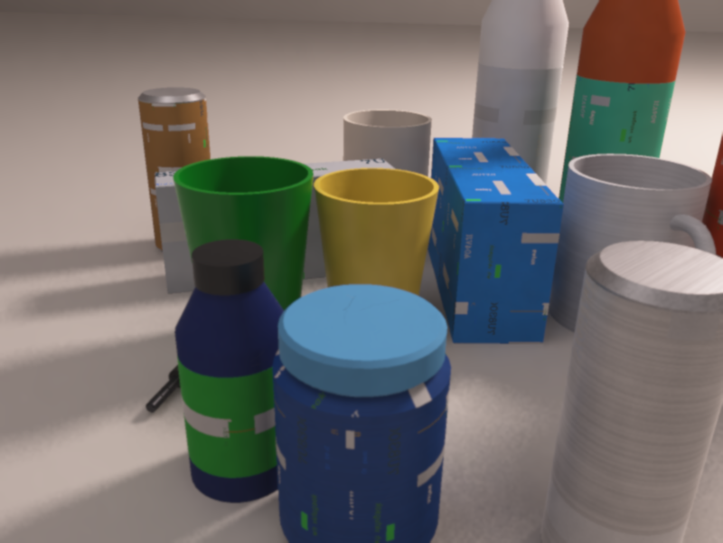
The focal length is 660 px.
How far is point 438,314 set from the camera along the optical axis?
0.259 meters

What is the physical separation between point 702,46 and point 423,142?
2.269 meters

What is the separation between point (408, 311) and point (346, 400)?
1.84 inches

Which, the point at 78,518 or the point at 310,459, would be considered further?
the point at 78,518

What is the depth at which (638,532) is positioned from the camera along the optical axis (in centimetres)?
24.1

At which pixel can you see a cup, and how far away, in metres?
[375, 228], 0.386 metres

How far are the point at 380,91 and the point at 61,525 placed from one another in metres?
1.196

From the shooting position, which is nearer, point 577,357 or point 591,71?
point 577,357

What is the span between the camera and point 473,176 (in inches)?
17.65

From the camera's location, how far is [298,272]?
16.04 inches

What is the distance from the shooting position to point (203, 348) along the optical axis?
0.273 m

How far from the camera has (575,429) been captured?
0.244m

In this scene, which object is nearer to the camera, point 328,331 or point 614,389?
point 614,389

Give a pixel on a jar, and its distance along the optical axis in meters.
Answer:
(361, 415), 0.231 meters

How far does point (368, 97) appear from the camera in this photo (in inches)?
51.53

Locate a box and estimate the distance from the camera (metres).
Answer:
(492,242), 0.410 metres

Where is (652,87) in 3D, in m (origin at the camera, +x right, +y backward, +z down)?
(0.223, -0.506, -0.141)

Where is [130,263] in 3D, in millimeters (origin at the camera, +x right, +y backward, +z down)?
(-192, -550, -6)

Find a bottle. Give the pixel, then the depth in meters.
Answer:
(230,372), 0.276 meters

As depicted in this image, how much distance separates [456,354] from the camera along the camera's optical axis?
427 mm

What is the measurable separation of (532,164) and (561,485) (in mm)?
403
